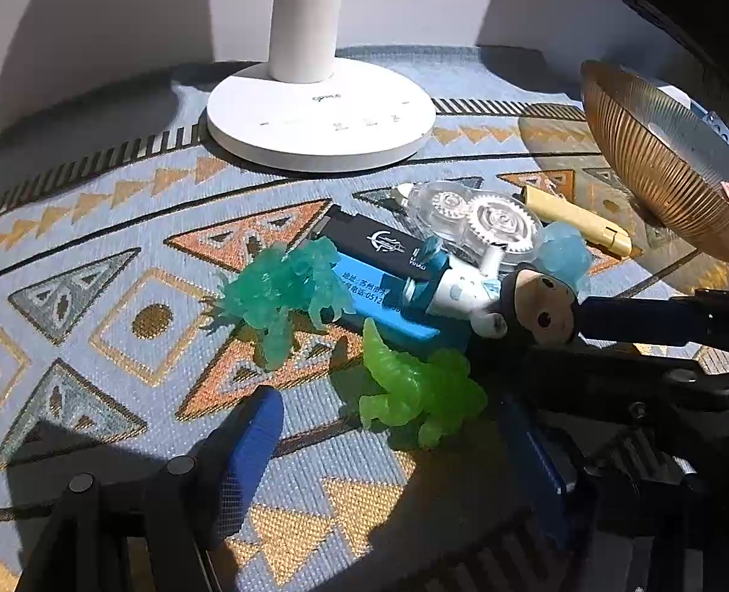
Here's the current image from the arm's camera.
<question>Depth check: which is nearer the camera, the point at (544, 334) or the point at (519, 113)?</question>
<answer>The point at (544, 334)</answer>
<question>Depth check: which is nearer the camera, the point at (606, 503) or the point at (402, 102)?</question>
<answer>The point at (606, 503)</answer>
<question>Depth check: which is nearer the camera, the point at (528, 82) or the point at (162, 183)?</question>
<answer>The point at (162, 183)</answer>
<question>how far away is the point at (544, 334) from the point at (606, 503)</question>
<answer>Approx. 2.8 in</answer>
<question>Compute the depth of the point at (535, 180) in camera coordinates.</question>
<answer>Approx. 9.1 in</answer>
